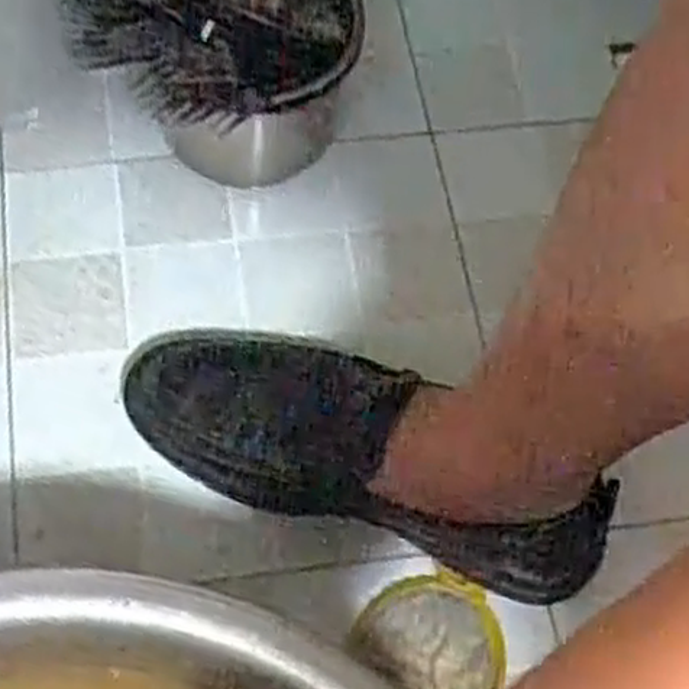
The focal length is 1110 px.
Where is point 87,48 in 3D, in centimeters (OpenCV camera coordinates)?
(-14.8, -17.0, 63.4)

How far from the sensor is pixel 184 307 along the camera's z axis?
28.24 inches

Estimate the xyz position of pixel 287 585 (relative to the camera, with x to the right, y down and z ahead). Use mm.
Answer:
(-34, 141, 648)

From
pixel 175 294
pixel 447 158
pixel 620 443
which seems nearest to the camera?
pixel 620 443

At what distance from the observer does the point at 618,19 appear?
0.962 m

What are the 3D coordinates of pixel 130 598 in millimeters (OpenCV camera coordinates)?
(-95, 112, 487)

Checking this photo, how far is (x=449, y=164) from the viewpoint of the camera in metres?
0.810

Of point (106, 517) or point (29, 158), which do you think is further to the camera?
point (29, 158)

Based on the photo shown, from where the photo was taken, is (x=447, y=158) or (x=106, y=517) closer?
(x=106, y=517)

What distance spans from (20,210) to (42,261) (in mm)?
43

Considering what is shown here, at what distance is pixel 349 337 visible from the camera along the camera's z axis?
737mm

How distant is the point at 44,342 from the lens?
2.258 feet

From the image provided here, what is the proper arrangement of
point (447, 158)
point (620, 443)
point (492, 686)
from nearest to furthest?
point (620, 443), point (492, 686), point (447, 158)

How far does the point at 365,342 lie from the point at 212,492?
15.3 centimetres

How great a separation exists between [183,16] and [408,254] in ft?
0.743

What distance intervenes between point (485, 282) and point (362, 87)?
16.1 cm

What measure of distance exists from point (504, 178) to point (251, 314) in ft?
0.734

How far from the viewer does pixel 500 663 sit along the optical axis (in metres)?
0.631

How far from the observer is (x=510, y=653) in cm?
63.7

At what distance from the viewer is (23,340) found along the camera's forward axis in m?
0.687

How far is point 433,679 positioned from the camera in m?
0.620

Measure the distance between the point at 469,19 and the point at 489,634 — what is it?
0.536 m
